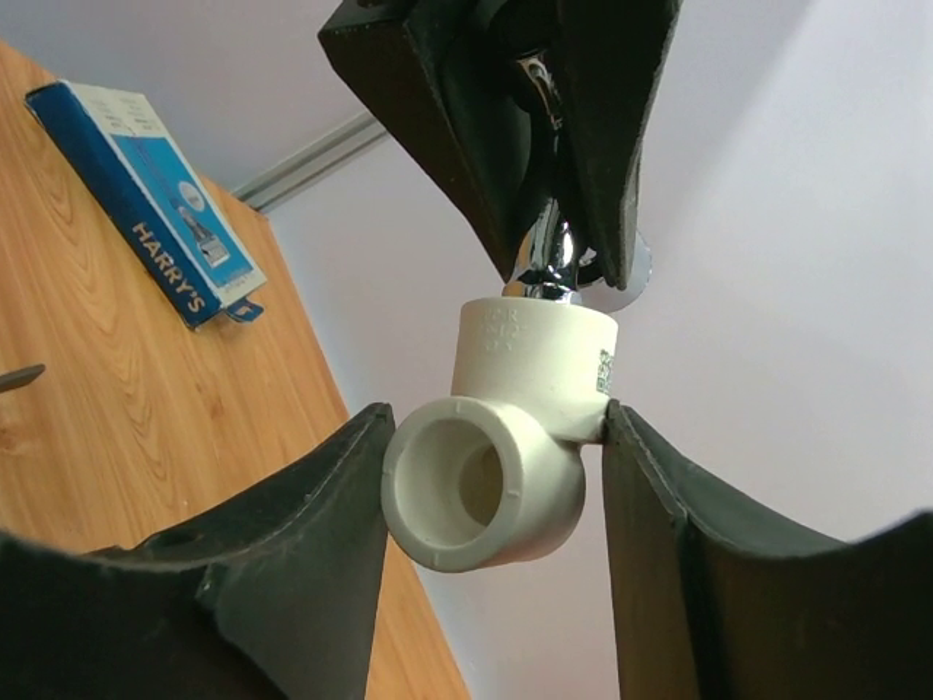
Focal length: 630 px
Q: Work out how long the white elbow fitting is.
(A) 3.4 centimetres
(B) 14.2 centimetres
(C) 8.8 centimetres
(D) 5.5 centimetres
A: (D) 5.5 centimetres
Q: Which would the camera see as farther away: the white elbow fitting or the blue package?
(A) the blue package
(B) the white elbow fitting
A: (A) the blue package
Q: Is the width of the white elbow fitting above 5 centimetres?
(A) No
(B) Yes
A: (A) No
